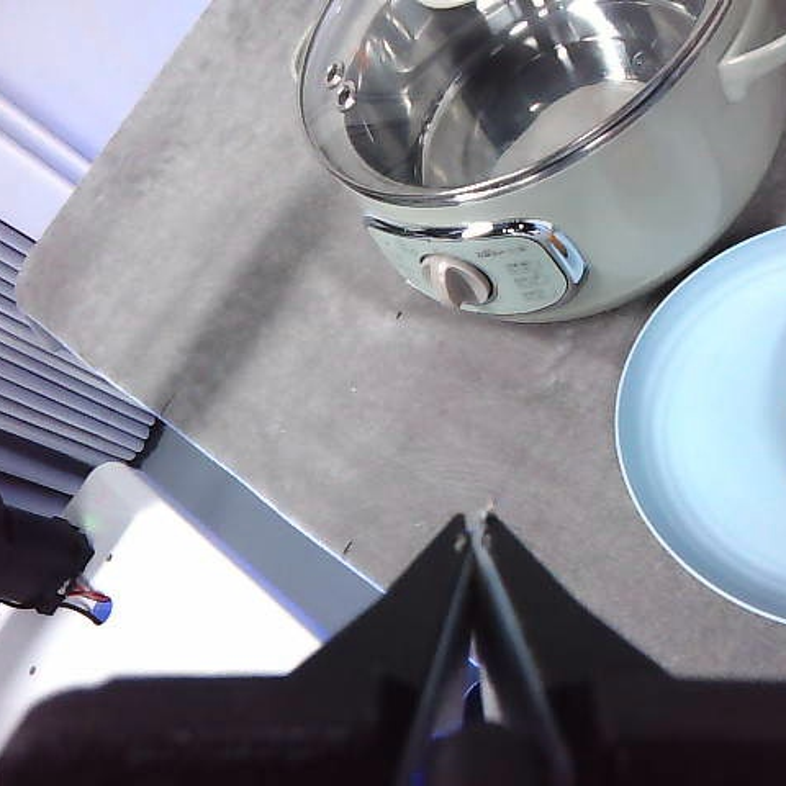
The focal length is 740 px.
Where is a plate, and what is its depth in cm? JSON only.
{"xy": [708, 442], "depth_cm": 37.6}
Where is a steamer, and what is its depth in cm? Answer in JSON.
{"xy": [659, 179], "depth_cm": 34.2}
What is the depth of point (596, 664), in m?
0.082
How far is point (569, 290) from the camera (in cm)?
38.5
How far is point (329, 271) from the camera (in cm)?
56.1
